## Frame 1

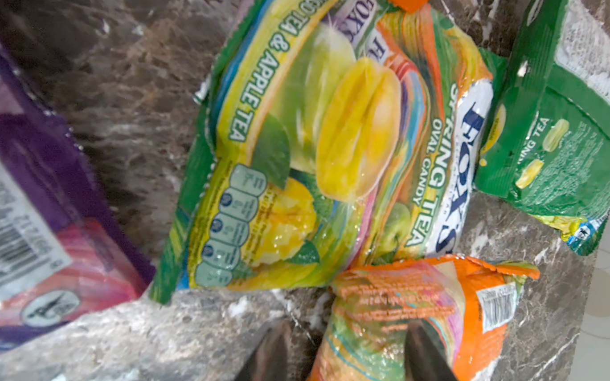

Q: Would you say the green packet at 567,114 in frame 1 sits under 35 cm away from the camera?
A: yes
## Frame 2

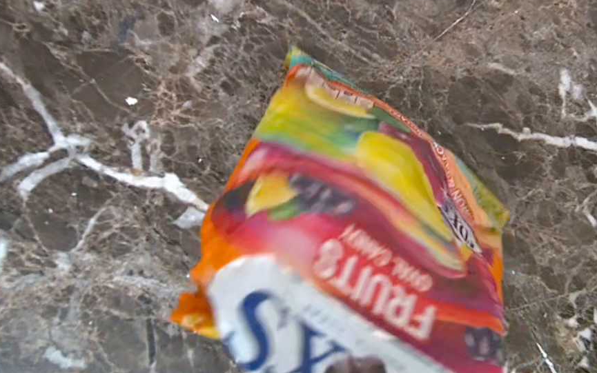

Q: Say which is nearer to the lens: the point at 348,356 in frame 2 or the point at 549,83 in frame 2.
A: the point at 348,356 in frame 2
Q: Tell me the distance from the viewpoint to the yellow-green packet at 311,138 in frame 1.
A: 10.0 cm
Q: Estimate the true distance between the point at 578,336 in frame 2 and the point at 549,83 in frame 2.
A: 12.9 cm
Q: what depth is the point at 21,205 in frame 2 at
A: 20.7 cm
